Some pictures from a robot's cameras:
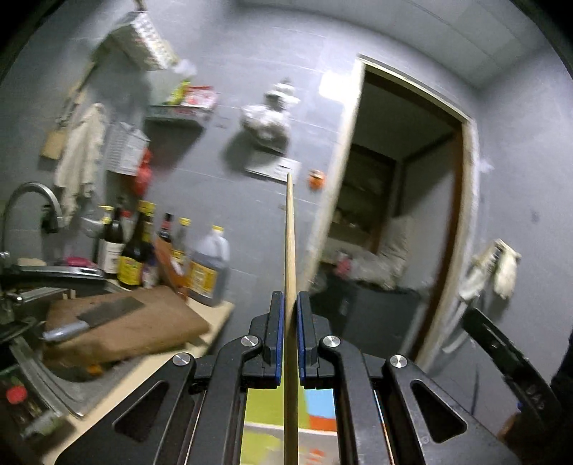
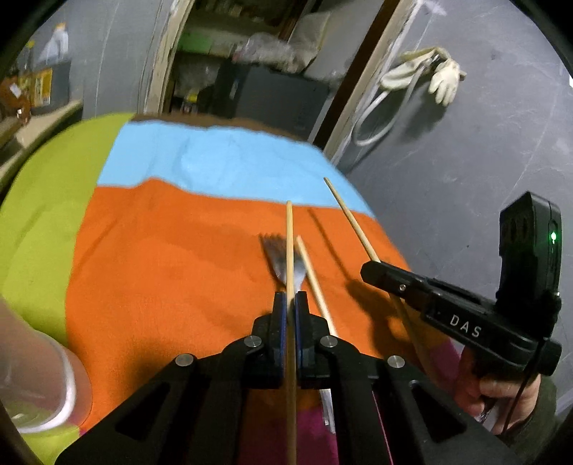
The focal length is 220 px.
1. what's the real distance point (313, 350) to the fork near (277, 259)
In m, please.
About 0.097 m.
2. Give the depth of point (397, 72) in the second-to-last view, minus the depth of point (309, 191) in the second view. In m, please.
0.490 m.
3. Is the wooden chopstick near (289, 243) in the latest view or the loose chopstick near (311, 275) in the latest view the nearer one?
The wooden chopstick.
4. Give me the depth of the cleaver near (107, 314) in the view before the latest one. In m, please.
About 0.332 m.
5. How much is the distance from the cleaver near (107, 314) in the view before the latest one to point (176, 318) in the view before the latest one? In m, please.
About 0.164 m.
